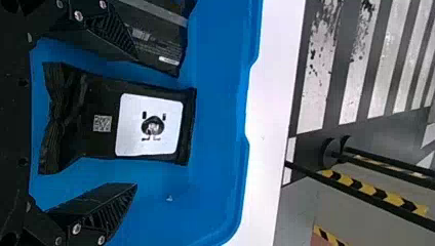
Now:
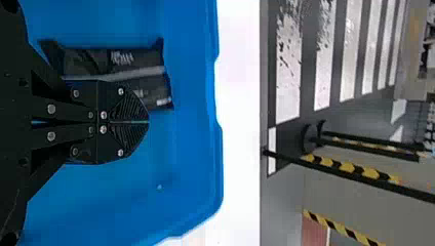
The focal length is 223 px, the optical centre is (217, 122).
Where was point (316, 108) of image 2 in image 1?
[341, 122]
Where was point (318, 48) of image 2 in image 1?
[352, 60]
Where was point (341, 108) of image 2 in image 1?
[367, 125]
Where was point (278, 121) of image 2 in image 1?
[299, 131]
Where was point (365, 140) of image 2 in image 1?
[390, 163]
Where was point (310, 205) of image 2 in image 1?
[322, 221]
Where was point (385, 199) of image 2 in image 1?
[408, 230]
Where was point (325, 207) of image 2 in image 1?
[338, 227]
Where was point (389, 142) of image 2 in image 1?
[416, 169]
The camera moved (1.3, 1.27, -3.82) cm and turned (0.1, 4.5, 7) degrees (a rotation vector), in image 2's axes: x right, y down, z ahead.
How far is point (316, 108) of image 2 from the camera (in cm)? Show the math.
In image 1: (341, 122)
Lens distortion: small
Corrected for the turn = (341, 122) rotated by (-0.1, -4.5, -7) degrees = (318, 109)
Shift in x = 318 - 316 = 2 px, too small to triangulate
Depth by eye ≈ 241.3 cm
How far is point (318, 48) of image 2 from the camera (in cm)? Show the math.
In image 1: (352, 60)
Lens distortion: small
Corrected for the turn = (352, 60) rotated by (-0.1, -4.5, -7) degrees = (321, 49)
Shift in x = 321 - 318 = 3 px, too small to triangulate
Depth by eye ≈ 225.2 cm
